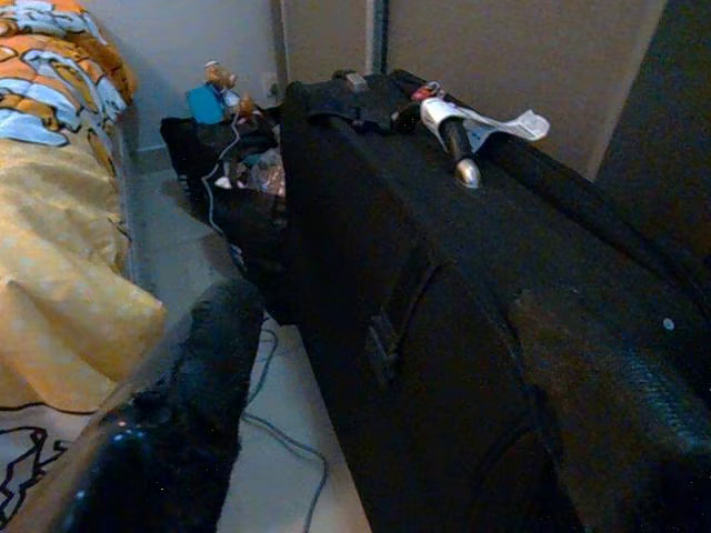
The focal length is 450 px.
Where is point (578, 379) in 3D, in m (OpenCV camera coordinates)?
(0.037, 0.019, 0.075)

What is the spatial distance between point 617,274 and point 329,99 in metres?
0.40

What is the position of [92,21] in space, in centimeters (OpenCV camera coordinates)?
(-72.2, -67.0, 124.7)

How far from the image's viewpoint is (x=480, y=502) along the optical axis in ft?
1.20

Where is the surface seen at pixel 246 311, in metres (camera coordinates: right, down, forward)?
(-0.022, 0.010, 0.091)

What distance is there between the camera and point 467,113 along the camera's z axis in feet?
1.56

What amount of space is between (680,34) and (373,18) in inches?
24.42

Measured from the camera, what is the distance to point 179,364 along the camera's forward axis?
68 millimetres

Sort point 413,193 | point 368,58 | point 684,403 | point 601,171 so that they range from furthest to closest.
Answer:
point 368,58, point 601,171, point 413,193, point 684,403

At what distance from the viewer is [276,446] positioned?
854 millimetres

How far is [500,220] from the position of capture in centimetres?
39.7

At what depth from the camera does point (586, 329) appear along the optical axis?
7.7 cm

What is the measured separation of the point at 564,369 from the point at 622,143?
20.64 inches

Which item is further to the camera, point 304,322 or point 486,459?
point 304,322

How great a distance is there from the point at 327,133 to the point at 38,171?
330 millimetres

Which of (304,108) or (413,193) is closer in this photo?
(413,193)

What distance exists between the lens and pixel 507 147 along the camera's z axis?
1.596ft

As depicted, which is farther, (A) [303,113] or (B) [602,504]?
(A) [303,113]

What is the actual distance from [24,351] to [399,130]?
0.44m

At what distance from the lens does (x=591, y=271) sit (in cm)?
35.3

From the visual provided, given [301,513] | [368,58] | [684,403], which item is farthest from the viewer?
[368,58]

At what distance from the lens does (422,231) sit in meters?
0.38

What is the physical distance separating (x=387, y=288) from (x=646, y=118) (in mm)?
345
